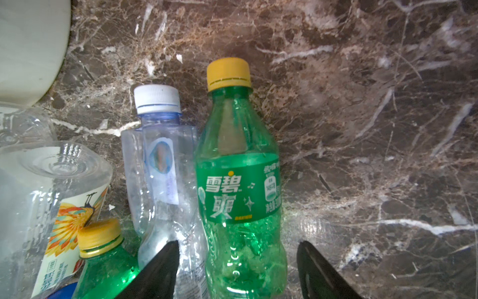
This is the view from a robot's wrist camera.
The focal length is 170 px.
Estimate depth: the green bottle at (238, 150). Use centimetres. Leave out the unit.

9.9

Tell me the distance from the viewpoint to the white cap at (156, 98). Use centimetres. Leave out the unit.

12.0

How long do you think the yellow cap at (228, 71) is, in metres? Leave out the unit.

0.028

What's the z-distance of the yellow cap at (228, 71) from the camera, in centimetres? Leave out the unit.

10.6

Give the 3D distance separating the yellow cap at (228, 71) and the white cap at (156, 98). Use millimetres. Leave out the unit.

54

